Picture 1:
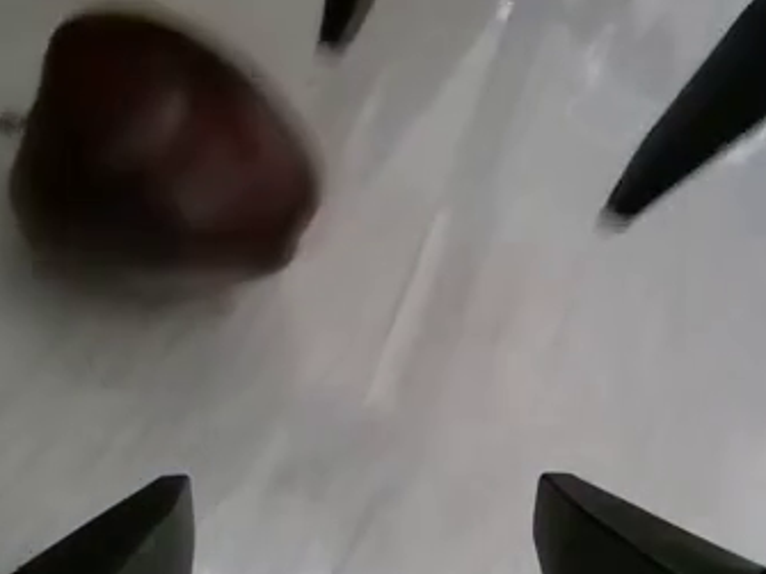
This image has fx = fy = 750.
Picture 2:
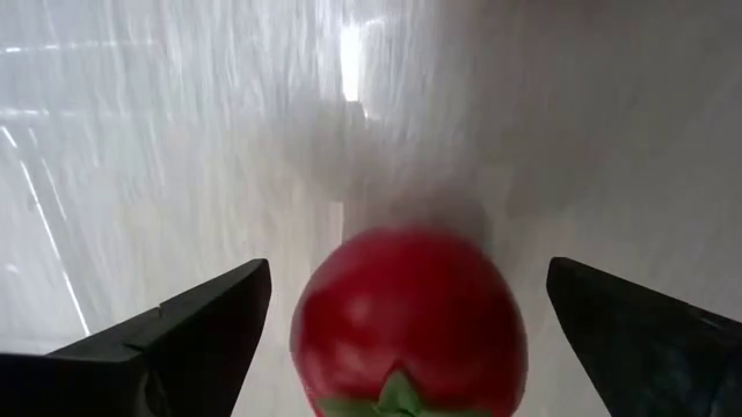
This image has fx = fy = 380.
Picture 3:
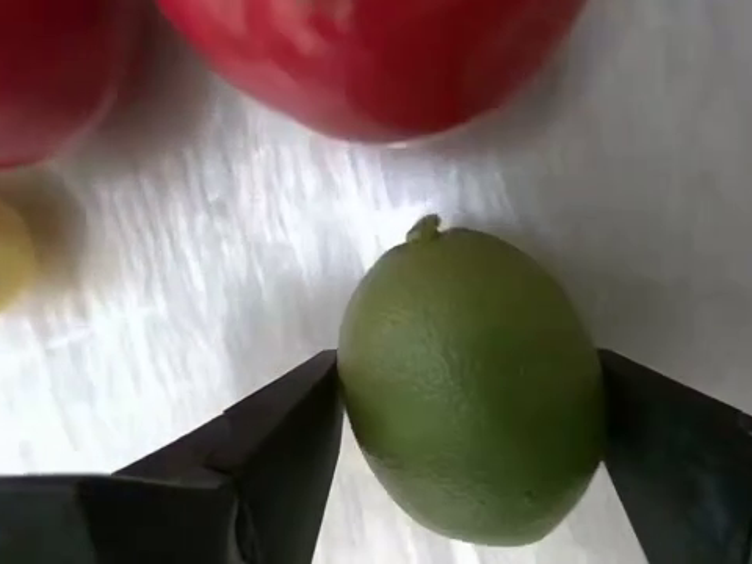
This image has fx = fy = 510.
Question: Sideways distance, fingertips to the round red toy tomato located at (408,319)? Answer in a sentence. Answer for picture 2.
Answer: Compared with the fingertips, the round red toy tomato located at (408,319) sits off to the side by 0.2 centimeters to the left.

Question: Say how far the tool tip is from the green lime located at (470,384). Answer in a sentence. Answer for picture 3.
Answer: From the end effector fingertips to the green lime located at (470,384) it is 2.9 centimeters.

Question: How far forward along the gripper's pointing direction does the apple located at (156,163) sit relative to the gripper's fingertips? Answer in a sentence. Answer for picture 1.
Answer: Counting only the direction the gripper points, the apple located at (156,163) is ahead of the jaw tips by 7.4 centimeters.

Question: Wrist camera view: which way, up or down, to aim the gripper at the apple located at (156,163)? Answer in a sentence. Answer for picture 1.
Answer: Per the wrist feed, pointing the jaws at the apple located at (156,163) needs a move up.

